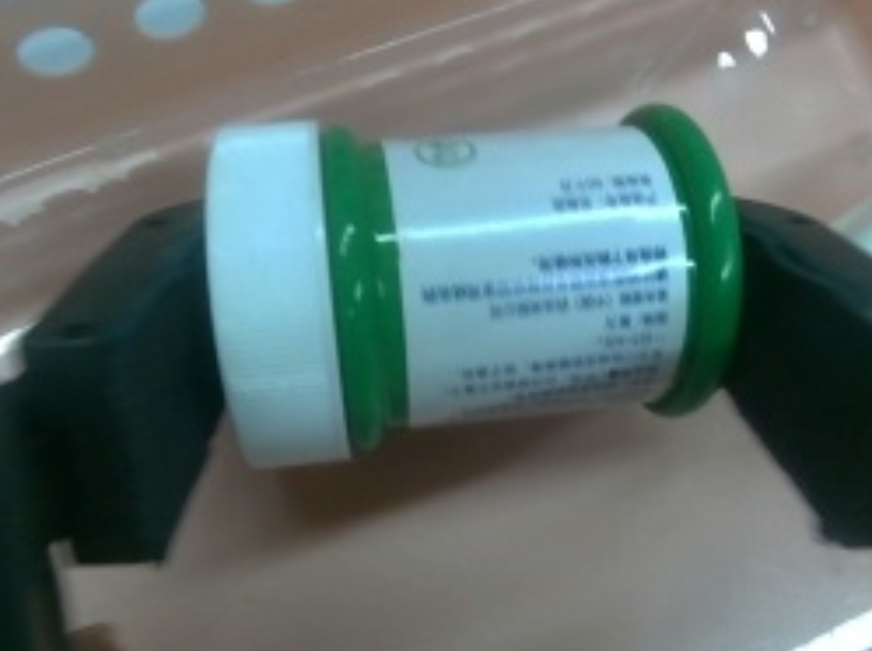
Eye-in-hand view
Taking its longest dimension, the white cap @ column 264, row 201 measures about 36 millimeters.
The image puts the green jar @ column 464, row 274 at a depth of 74 millimeters.
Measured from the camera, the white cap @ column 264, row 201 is 75 millimeters away.
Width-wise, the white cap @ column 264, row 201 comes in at 12 millimeters.
